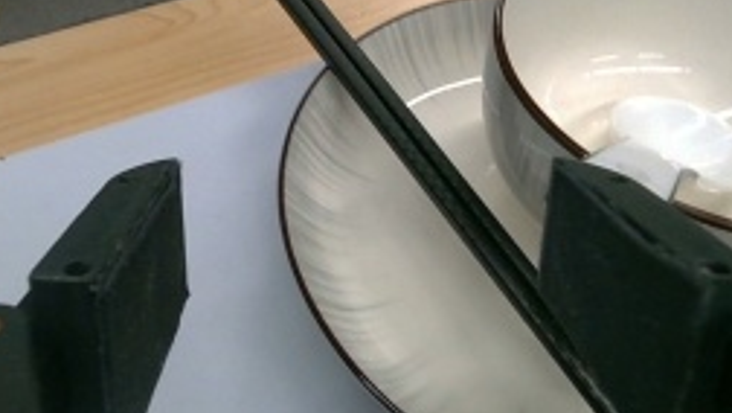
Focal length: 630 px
Can you estimate how far the surface at x=718, y=367 is from the surface at x=82, y=50, in inches?
About 11.4 inches.
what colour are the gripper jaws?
black or very dark grey
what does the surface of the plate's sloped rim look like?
It has fine ridges or streaks running from the edge toward the centre.
Find the real distance, not the image one, between the surface at x=347, y=7 and the surface at x=413, y=257. Give it in inches.
About 6.6 inches.
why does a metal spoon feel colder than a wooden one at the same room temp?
Metal conducts heat away from your skin faster than wood does.
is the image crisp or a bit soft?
a bit soft and blurry
In the actual world, the chopsticks at pixel x=411, y=152 are how far from the bowl at pixel x=704, y=97, in inches?
About 3.8 inches.
So how far away from us is the bowl at pixel x=704, y=97 in this picture, in inches?
About 8.1 inches.
